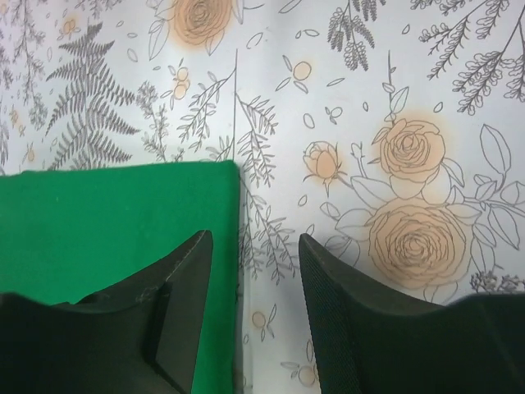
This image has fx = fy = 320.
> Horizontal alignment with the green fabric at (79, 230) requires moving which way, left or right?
Left.
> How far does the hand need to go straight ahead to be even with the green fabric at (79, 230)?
~3.0cm.
